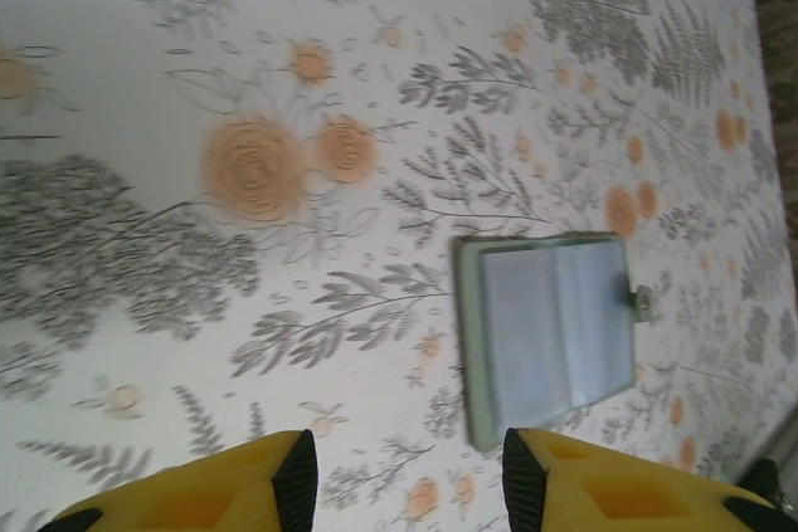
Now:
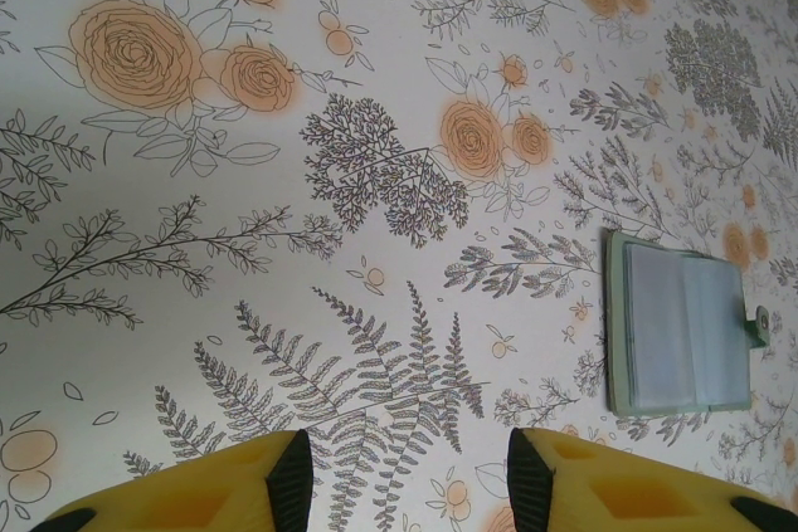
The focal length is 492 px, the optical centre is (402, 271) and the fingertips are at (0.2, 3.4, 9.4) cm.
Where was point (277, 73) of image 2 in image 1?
out of view
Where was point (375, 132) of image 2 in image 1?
[95, 201]
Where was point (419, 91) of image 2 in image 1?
[162, 124]
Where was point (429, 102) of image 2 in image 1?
[181, 136]
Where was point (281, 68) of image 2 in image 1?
out of view
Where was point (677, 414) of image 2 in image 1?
[553, 421]
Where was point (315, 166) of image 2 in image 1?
out of view
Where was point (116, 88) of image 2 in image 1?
out of view
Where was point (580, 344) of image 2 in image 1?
[431, 383]
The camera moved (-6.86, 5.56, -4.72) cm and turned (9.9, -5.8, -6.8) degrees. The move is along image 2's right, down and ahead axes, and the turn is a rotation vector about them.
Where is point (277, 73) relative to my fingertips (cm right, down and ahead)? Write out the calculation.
Match in image 1: out of view, so can't triangulate
Depth by eye ≈ 19.3 cm
Right of the camera = (x - centre x) × depth / focal length = (277 - 402) × 19.3 / 492 = -4.9 cm
Down from the camera = (y - centre y) × depth / focal length = (73 - 271) × 19.3 / 492 = -7.8 cm
Offset = (right, down, depth) - fingertips = (-4.9, -7.8, 19.3) - (0.2, 3.4, 9.4) = (-5.1, -11.2, 9.9) cm
Would the fingertips close on that exact spot? no
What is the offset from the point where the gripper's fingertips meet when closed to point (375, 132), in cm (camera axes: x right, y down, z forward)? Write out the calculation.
Match in image 1: (95, 201)
Lens distortion: small
With the camera's turn undone = (95, 201) rotated by (-9.9, 5.8, 6.8) degrees = (169, 257)
Parallax in x = 169 - 375 = -206 px
Pixels from centre = 169 - 402 = -233 px
Depth = (focal length × move right - pixels from centre × move ahead) / parallax = (492 × (-6.86) - (-233) × (-4.72)) / (-206) = (-3375.12 - 1099.76) / (-206) = -4474.88 / (-206) = 21.7 cm
Right of the camera = (x - centre x) × depth / focal length = (375 - 402) × 21.7 / 492 = -1.2 cm
Down from the camera = (y - centre y) × depth / focal length = (132 - 271) × 21.7 / 492 = -6.1 cm
Offset = (right, down, depth) - fingertips = (-1.2, -6.1, 21.7) - (0.2, 3.4, 9.4) = (-1.4, -9.5, 12.3) cm
Would the fingertips close on that exact spot? no
